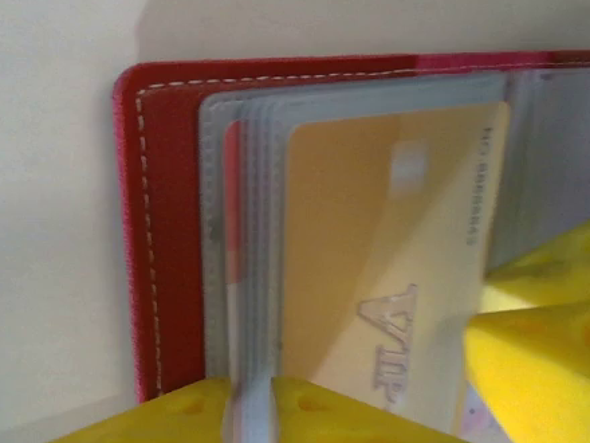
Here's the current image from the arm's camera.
Since the red card holder near (158, 97) won't move, the tan credit card near (392, 193) must go to the left in the image to meet it.
Looking at the image, the red card holder near (158, 97) is positioned relative to the tan credit card near (392, 193) in this vertical direction: up.
